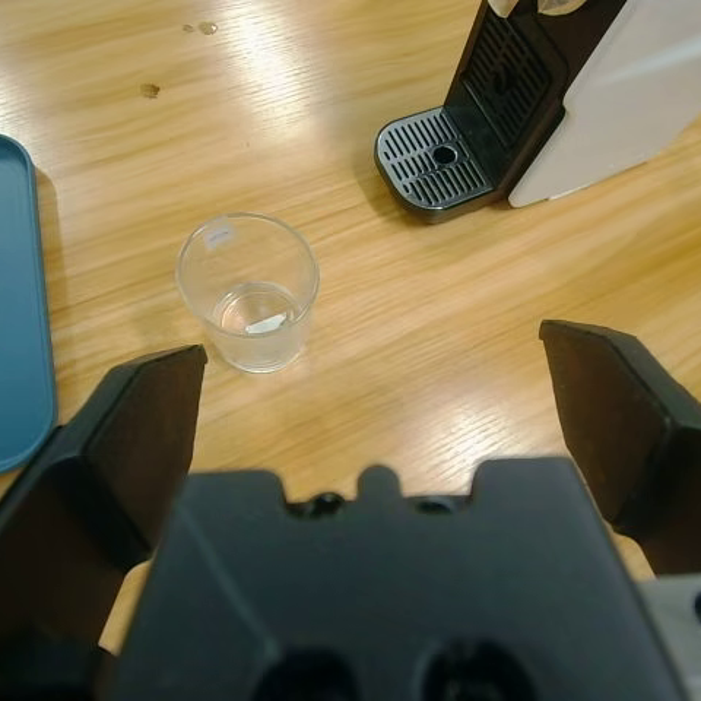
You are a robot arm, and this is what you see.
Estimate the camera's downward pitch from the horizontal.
70°
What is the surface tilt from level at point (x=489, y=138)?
90°
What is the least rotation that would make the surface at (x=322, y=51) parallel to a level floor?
0°
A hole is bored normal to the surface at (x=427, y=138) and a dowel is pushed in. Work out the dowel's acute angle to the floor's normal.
3°
